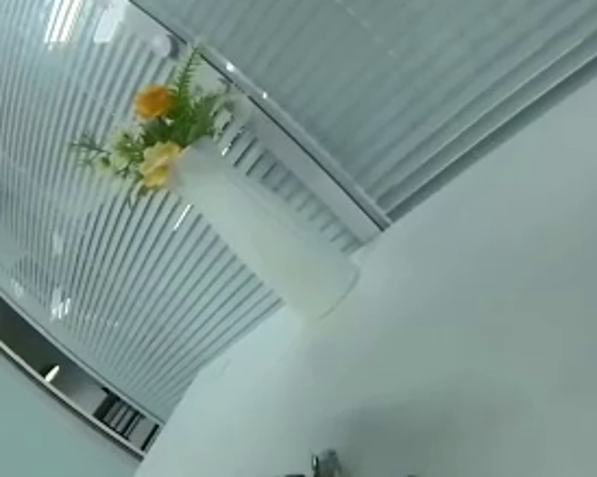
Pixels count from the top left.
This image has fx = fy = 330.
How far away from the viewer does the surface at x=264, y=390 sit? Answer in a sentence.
Seen from the camera, the surface at x=264, y=390 lies at a depth of 0.354 m.

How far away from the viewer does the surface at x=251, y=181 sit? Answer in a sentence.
Seen from the camera, the surface at x=251, y=181 lies at a depth of 0.368 m.

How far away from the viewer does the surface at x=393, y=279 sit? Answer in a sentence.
Seen from the camera, the surface at x=393, y=279 lies at a depth of 0.317 m.

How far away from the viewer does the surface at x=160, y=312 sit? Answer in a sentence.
Seen from the camera, the surface at x=160, y=312 lies at a depth of 0.703 m.

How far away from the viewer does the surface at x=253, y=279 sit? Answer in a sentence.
Seen from the camera, the surface at x=253, y=279 lies at a depth of 0.569 m.

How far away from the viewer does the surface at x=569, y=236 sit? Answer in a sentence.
Seen from the camera, the surface at x=569, y=236 lies at a depth of 0.173 m.

